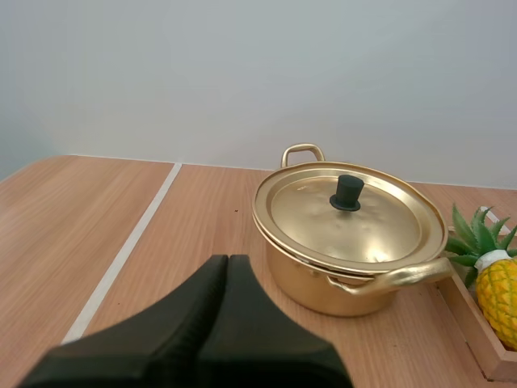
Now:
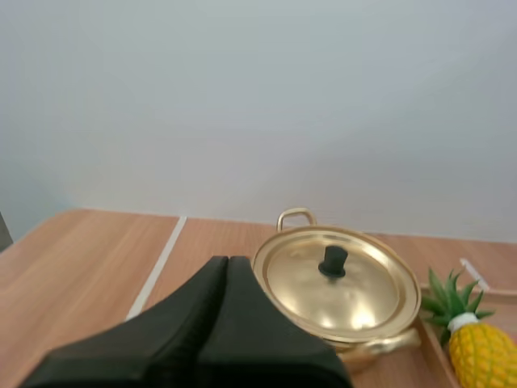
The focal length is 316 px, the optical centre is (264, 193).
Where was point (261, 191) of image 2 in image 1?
[263, 133]
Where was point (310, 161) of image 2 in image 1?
[318, 97]
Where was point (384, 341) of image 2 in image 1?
[410, 269]
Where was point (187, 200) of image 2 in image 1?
[183, 144]
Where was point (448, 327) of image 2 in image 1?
[475, 266]
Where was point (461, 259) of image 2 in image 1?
[481, 206]
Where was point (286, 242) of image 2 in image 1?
[292, 177]
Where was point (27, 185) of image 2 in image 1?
[7, 128]
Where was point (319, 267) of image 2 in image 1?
[330, 200]
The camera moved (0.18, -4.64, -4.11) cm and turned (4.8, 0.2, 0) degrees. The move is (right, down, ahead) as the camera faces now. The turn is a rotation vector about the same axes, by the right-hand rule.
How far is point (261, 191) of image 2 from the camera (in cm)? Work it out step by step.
Same point in image 1: (263, 133)
Lens distortion: small
With the camera's turn undone = (263, 133) rotated by (-4.8, -0.2, 0) degrees = (262, 160)
Disparity in y = 160 − 191 = -31 px
Pixels from centre = 160 − 193 = -33 px
Depth = (focal length × move down − pixels from centre × move ahead) ÷ disparity = (316 × (-4.64) − (-33) × (-4.11)) ÷ (-31) = (-1466.24 − 135.63) ÷ (-31) = -1601.87 ÷ (-31) = 51.7 cm
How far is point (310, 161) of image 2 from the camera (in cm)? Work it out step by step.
Same point in image 1: (318, 97)
Lens distortion: small
With the camera's turn undone = (318, 97) rotated by (-4.8, -0.2, 0) degrees = (316, 125)
Disparity in y = 125 − 161 = -36 px
Pixels from centre = 125 − 193 = -68 px
Depth = (focal length × move down − pixels from centre × move ahead) ÷ disparity = (316 × (-4.64) − (-68) × (-4.11)) ÷ (-36) = (-1466.24 − 279.48) ÷ (-36) = -1745.72 ÷ (-36) = 48.5 cm
